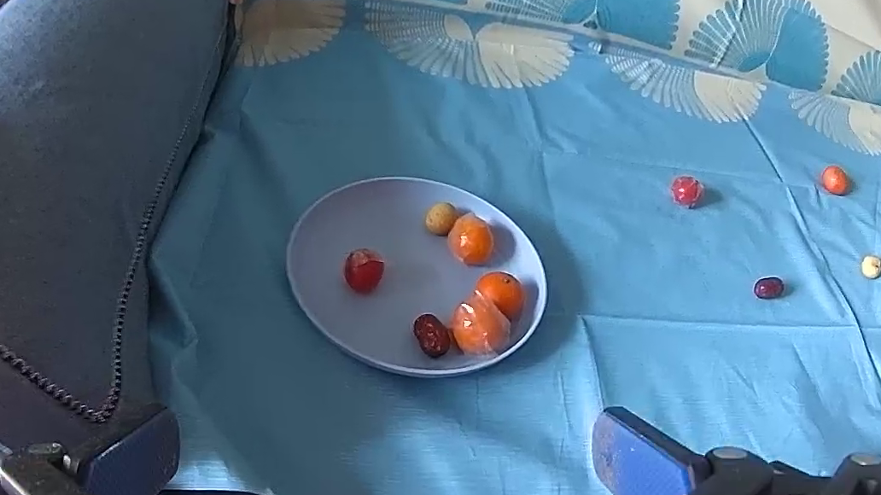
So in this shot, is the pale blue plate at (341, 315) right or left of the red fruit at (686, 190)?

left

In image coordinates, is the blue cloth at (665, 353) located right or left of the small orange fruit at (833, 179)?

left

Would a person carrying the sofa armrest at (67, 165) over to the pale fruit at (872, 266) have to move it toward the right or the left side of the photo?

right

The dark date at (766, 288) stays put while the sofa armrest at (67, 165) is moved to it. Is that move closer to the camera or farther from the camera?

farther

Relative to the photo, should the pale blue plate at (341, 315) be pushed down or up so it arrives at the small orange fruit at (833, 179)?

up

